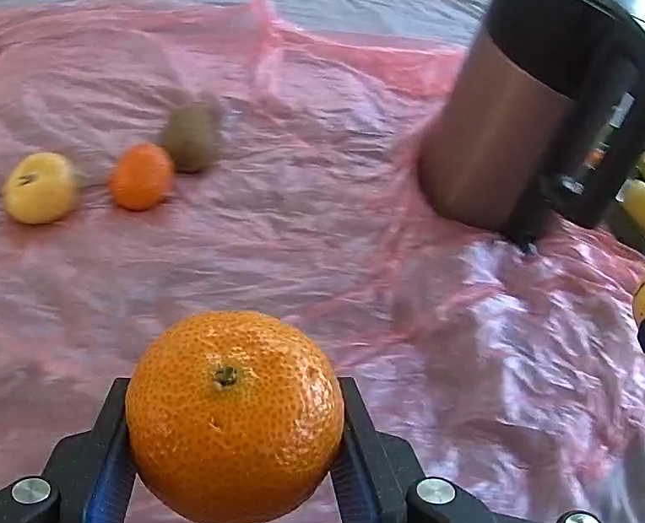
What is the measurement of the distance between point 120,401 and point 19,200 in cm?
26.7

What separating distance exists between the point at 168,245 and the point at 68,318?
3.45 inches

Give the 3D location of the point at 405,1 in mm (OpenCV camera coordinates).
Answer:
(166, -463, 847)

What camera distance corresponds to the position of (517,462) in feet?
0.88

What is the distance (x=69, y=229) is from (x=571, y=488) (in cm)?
36.4

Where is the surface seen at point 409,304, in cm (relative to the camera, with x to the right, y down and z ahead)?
(5.8, 2.8, 34.0)

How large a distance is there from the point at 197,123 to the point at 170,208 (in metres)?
0.09

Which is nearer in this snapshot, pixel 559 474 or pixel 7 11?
pixel 559 474

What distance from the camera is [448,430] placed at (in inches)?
10.73

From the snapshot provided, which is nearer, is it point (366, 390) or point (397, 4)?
point (366, 390)

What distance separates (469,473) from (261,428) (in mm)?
210

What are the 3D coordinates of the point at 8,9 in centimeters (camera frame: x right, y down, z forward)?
(-37.8, -32.2, 50.7)

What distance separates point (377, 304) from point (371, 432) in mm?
236

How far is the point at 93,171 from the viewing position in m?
0.35

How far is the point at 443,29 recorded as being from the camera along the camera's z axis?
76.7 centimetres

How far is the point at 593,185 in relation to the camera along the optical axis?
12.44 inches

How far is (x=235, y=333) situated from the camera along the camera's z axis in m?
0.10

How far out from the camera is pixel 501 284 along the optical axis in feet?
1.24

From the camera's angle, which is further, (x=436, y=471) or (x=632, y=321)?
(x=632, y=321)

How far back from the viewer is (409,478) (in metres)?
0.08

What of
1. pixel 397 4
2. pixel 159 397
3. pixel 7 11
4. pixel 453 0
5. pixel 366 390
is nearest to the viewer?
pixel 159 397

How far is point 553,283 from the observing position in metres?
0.38

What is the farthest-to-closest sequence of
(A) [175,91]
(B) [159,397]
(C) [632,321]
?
(A) [175,91]
(C) [632,321]
(B) [159,397]
